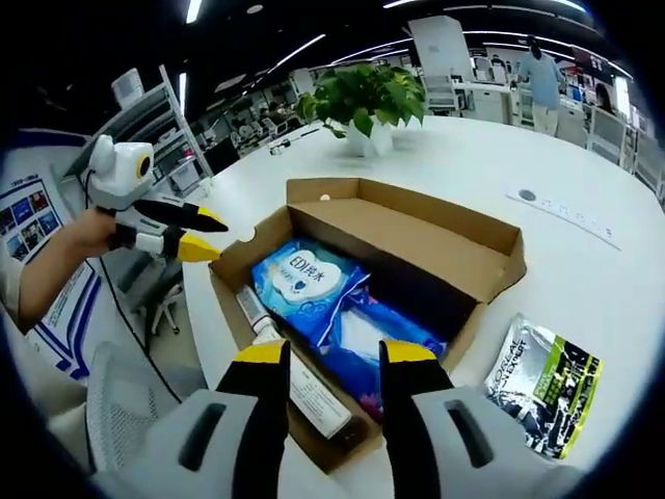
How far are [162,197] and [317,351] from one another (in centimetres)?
25.6

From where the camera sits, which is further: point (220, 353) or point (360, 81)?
point (360, 81)

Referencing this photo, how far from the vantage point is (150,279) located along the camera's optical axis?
1335 millimetres

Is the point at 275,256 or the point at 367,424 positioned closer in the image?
the point at 367,424

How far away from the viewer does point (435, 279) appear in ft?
0.510

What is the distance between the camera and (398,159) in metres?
0.547

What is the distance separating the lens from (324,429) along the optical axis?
0.114m

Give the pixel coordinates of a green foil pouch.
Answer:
(546,385)

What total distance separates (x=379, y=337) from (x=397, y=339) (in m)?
0.016

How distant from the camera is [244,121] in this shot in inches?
212.45

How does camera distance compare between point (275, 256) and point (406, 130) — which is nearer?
point (275, 256)

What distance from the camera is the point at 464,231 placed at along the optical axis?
26.0 cm

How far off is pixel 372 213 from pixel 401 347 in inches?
9.69

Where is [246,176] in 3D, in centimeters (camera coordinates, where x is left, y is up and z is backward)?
(41.2, 33.1, -94.8)

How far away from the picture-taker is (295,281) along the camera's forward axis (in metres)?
0.266

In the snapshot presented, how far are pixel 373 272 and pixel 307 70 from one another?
703.7 cm

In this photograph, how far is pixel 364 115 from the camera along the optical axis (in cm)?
45.2

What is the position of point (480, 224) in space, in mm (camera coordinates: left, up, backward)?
(-193, 29, -240)
